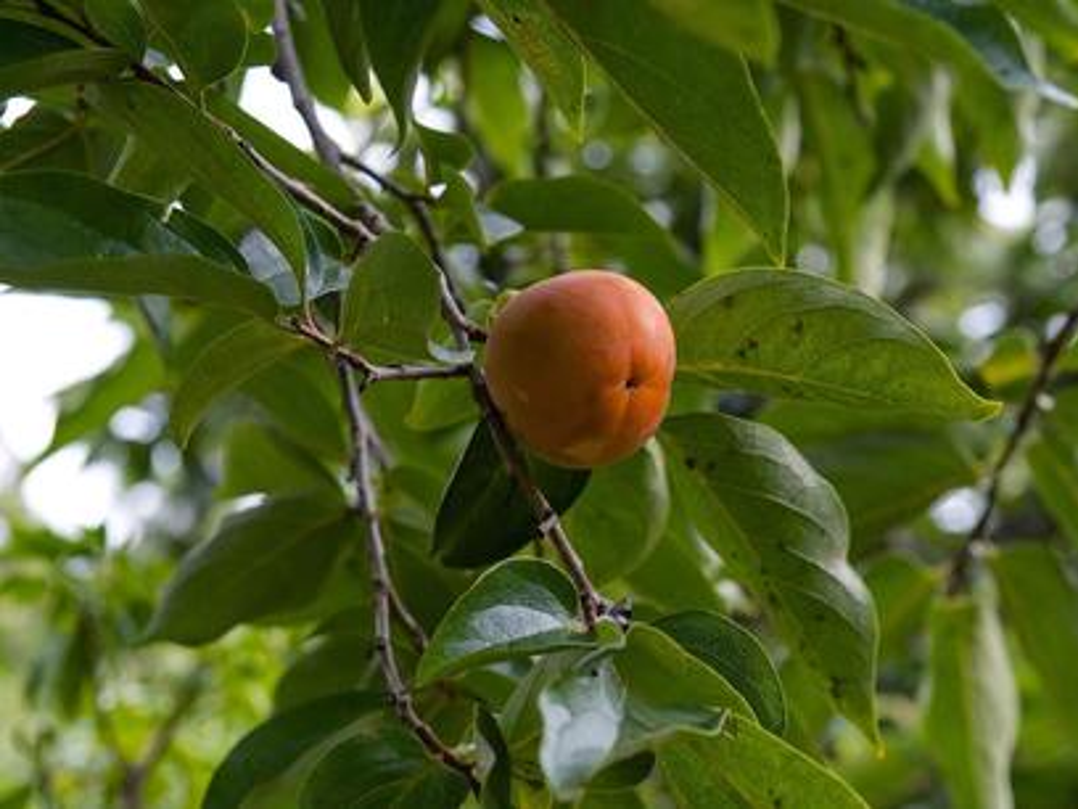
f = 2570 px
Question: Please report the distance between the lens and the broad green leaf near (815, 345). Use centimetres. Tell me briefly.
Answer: Around 89.8 cm.

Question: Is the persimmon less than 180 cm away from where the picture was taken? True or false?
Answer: true

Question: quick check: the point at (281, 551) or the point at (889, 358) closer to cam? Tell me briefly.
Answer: The closer one is the point at (889, 358).

